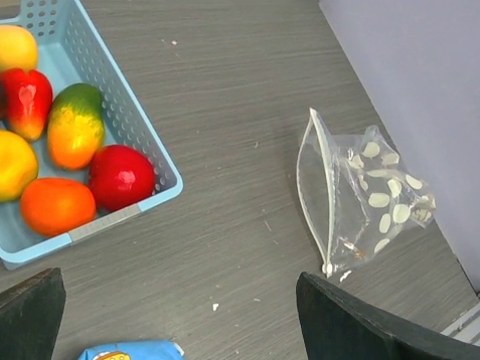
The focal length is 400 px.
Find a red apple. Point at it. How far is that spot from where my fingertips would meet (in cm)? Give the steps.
Where the fingertips would meet: pixel (179, 277), depth ≈ 14.9 cm
Red apple: pixel (121, 173), depth ≈ 43.2 cm
Ahead = object depth - fingertip depth = 43.2 - 14.9 = 28.3 cm
Right of the fingertips ≈ -6.8 cm
Down from the fingertips ≈ -8.2 cm
Straight-line distance = √(ahead² + right² + down²) = √(28.3² + (-6.8)² + (-8.2)²) = 30.2 cm
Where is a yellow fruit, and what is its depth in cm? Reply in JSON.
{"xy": [0, 166], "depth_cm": 39.9}
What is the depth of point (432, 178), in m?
0.795
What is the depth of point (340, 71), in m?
0.783
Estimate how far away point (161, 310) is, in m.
0.479
